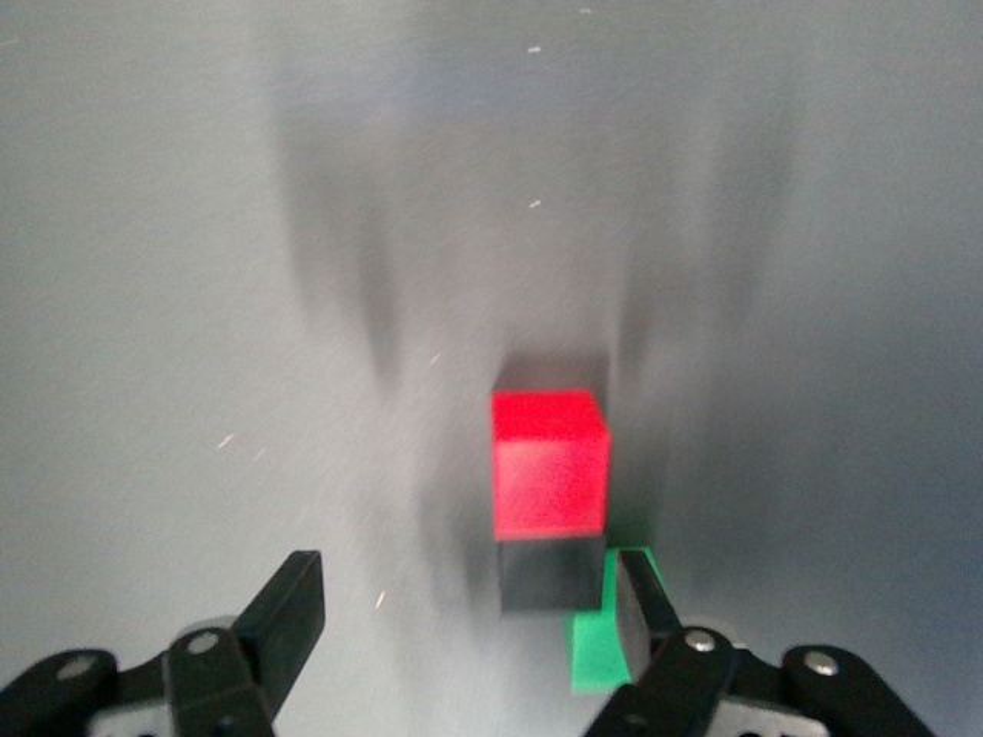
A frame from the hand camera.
the red cube real width: 0.034 metres
the red cube depth value: 0.174 metres
